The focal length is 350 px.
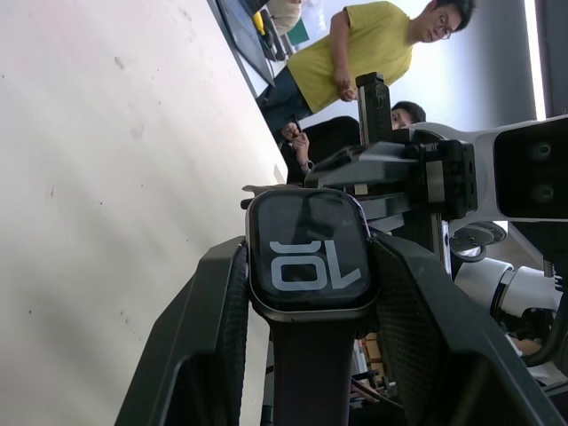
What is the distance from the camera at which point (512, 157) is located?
0.164 m

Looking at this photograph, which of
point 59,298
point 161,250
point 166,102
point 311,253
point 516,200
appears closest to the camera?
point 311,253

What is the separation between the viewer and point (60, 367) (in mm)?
127

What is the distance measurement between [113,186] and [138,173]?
1.13 inches

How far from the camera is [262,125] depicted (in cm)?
60.7

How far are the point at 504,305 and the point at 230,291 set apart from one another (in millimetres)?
330

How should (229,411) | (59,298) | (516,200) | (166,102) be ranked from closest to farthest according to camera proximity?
(229,411) → (59,298) → (516,200) → (166,102)

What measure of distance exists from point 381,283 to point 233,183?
0.298m

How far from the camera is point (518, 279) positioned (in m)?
0.318

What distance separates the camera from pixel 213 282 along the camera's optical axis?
7.3 cm

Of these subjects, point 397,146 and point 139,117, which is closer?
point 397,146

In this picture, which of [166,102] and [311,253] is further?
[166,102]

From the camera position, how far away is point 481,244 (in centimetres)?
31.0

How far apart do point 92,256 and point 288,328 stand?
0.118 m

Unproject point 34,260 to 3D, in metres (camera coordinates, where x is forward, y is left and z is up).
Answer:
(0.133, 0.096, -0.019)

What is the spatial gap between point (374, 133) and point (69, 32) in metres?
0.188

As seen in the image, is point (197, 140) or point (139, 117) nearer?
point (139, 117)

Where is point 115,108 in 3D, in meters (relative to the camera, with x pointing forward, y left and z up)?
(0.220, 0.106, 0.066)

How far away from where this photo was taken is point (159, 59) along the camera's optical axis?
12.16 inches

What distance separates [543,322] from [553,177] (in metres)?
0.203

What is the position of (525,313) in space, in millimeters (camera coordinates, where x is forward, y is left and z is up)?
(302, -215, -90)

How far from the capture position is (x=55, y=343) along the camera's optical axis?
0.129 meters

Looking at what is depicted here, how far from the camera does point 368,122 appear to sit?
0.566ft
